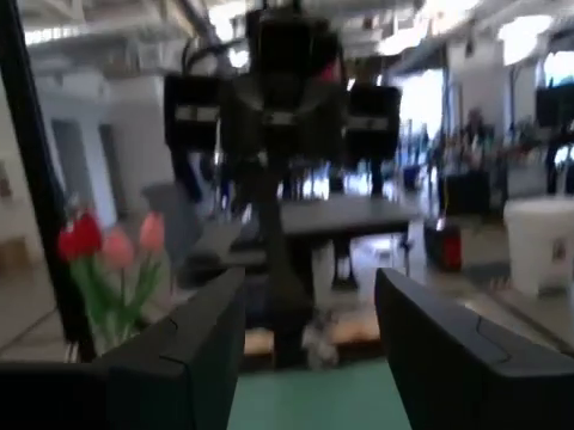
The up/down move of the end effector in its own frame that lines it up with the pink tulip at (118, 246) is 0.139 meters down.
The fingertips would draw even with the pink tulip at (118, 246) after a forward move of 0.321 meters.
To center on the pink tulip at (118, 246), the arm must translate left.
